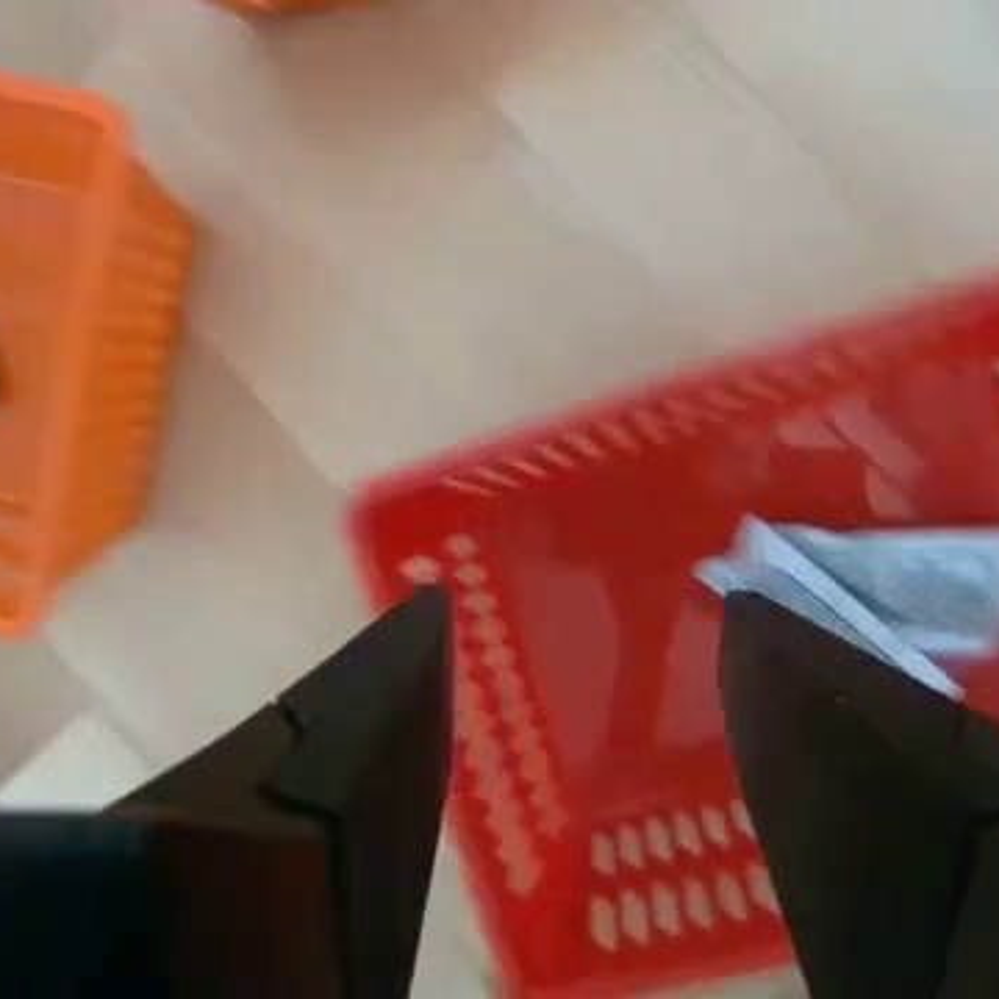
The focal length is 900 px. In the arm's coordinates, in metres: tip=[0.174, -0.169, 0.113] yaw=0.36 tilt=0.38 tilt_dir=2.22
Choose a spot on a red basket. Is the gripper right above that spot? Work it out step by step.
Red basket: at (992, 406)
Spot straight below the gripper: (595, 573)
Offset right in the picture ≈ 0.091 m
Offset up in the picture ≈ 0.041 m
Picture right, in the arm's axes = (cos(yaw), sin(yaw)) = (cos(0.36), sin(0.36)) = (0.936, 0.352)
Picture up, in the arm's axes = (-sin(yaw), cos(yaw)) = (-0.352, 0.936)
Move = offset right × picture right + offset up × picture up = 0.091 × (0.936, 0.352) + 0.041 × (-0.352, 0.936) = (0.071, 0.070) m
Target = tip + move = (0.174, -0.169) + (0.071, 0.070) = (0.245, -0.099) m
Length of the move = √(0.071² + 0.070²) = 0.100 m
Lined up (within 0.02 m)? 0.100 ≥ 0.02, so no
